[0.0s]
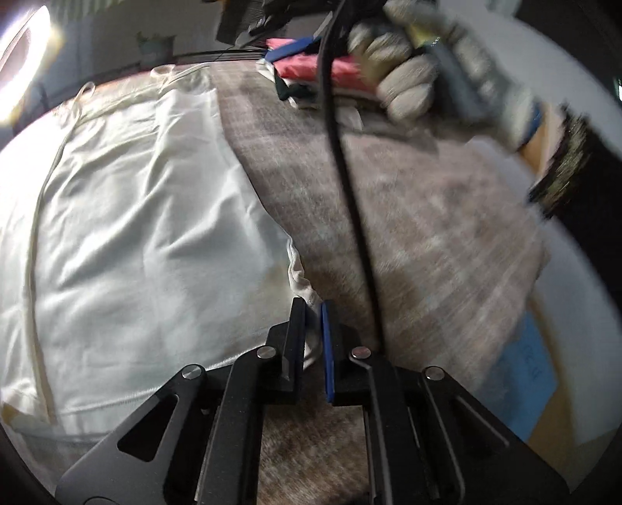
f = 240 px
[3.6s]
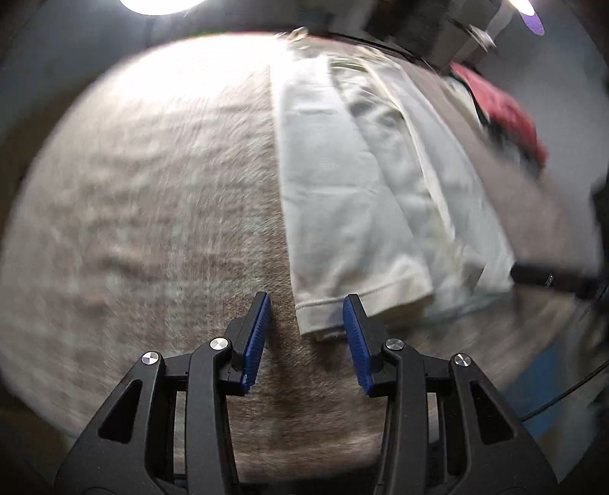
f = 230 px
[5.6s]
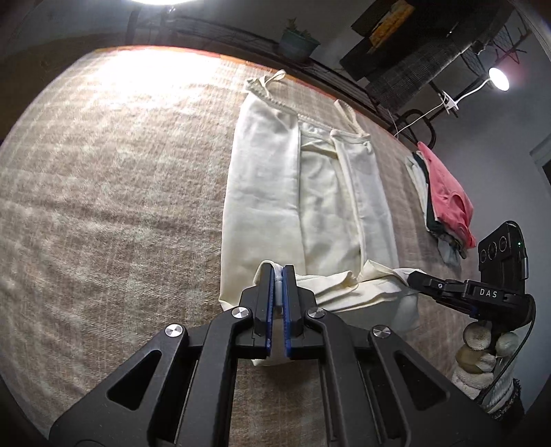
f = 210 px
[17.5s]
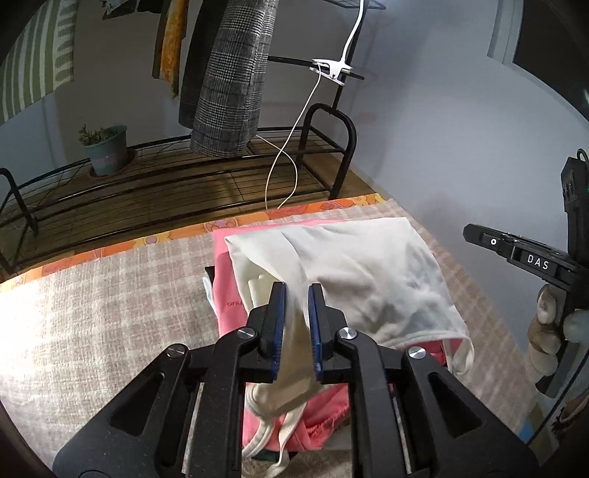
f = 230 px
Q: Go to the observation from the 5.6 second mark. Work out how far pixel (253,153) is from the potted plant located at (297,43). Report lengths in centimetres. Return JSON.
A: {"answer_cm": 68.3}
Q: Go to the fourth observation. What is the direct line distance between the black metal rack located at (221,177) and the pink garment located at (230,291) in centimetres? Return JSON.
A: {"answer_cm": 88.7}
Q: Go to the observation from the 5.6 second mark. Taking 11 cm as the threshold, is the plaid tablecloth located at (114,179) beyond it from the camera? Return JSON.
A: {"answer": true}
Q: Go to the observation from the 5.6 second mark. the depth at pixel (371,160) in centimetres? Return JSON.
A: {"answer_cm": 32.4}
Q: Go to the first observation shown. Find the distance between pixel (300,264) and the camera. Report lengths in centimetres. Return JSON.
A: {"answer_cm": 14.0}
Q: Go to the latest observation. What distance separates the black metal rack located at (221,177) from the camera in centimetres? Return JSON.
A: {"answer_cm": 96.8}
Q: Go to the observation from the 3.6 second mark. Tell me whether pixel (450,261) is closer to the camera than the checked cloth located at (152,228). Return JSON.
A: {"answer": false}
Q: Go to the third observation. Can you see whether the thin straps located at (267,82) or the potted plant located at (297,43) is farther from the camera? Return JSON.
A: {"answer": "potted plant"}
